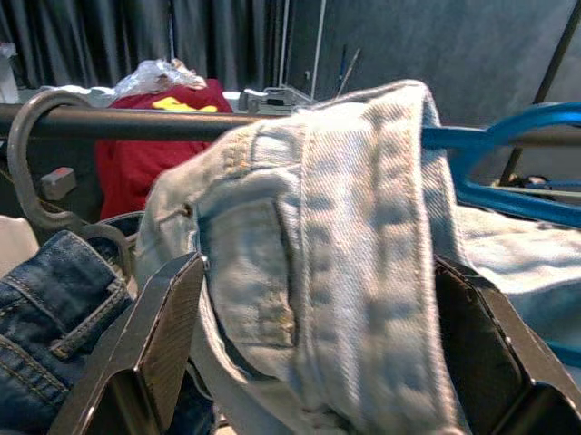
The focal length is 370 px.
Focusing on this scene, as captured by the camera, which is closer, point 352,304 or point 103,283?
point 352,304

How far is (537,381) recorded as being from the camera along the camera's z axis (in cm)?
6.6

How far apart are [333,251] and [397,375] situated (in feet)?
0.12

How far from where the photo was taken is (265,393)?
117 mm

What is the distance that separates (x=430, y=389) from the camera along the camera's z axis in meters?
0.08

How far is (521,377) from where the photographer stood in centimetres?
6.7

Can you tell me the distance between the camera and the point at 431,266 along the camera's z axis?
0.09 metres

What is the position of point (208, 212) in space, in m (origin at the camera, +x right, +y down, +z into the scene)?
(-0.030, -0.002, 0.133)

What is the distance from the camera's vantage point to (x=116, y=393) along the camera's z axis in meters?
0.07

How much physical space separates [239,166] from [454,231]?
7.1 centimetres

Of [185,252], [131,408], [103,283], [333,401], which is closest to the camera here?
[131,408]

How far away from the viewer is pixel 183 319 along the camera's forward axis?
91mm

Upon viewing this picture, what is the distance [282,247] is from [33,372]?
17.4 centimetres

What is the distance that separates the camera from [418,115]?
108 millimetres

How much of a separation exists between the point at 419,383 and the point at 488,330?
0.067ft

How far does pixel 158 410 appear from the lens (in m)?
0.07

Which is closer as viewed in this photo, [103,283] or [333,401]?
[333,401]

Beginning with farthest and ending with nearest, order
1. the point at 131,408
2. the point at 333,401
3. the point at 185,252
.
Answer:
the point at 185,252, the point at 333,401, the point at 131,408

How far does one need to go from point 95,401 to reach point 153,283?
1.19 inches

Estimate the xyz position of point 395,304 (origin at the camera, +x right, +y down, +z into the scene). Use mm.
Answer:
(26, 22, 92)

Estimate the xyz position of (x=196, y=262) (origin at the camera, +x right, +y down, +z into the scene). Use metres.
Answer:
(-0.026, 0.012, 0.102)

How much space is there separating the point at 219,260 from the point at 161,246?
0.04 m
